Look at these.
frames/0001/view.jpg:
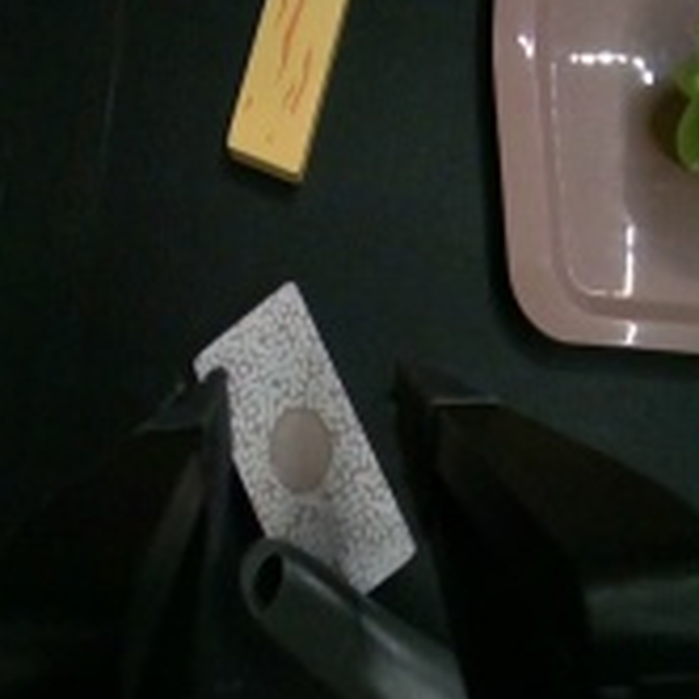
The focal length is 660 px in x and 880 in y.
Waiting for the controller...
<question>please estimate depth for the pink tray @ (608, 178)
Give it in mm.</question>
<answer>233</answer>
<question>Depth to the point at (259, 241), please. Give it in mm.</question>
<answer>244</answer>
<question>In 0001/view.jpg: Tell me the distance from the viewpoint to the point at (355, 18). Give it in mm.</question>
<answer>249</answer>
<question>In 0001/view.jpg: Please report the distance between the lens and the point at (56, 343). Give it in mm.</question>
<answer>244</answer>
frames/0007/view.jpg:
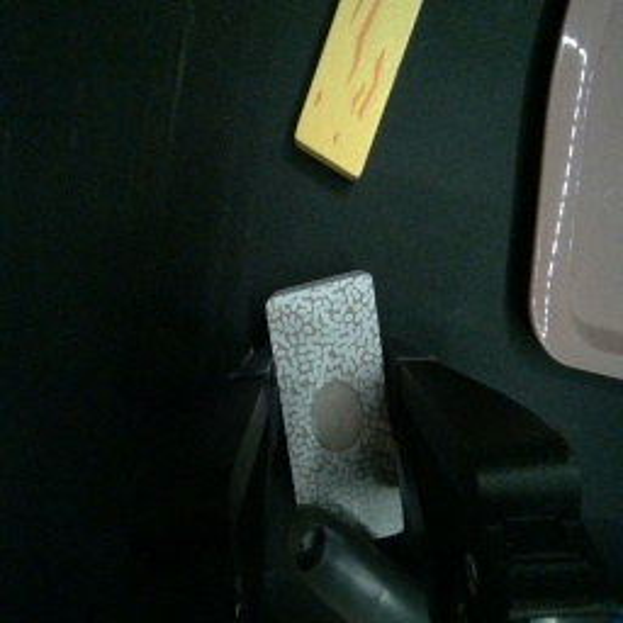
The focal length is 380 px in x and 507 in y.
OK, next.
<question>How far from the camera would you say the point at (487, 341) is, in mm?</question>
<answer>142</answer>
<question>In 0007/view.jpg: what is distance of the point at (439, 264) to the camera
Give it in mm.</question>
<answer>140</answer>
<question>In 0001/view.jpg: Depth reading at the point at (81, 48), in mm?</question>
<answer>253</answer>
